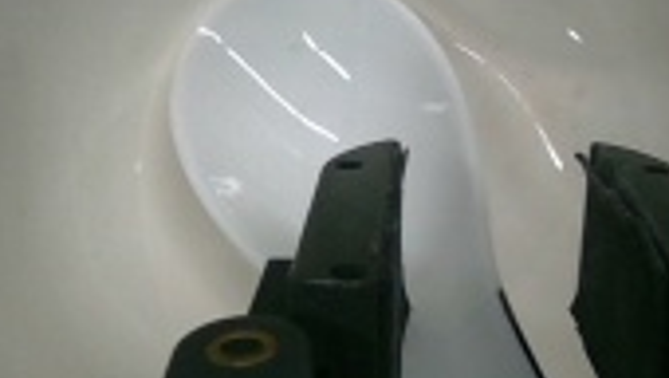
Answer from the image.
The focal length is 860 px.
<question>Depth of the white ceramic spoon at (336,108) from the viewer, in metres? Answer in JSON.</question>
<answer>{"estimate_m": 0.148}</answer>
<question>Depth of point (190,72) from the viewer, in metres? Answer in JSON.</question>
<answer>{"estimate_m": 0.152}</answer>
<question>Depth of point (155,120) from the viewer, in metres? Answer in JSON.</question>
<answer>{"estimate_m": 0.150}</answer>
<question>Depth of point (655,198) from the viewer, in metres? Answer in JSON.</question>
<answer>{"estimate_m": 0.088}</answer>
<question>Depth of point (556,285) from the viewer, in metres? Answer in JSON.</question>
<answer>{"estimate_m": 0.152}</answer>
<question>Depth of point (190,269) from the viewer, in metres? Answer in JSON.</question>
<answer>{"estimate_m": 0.146}</answer>
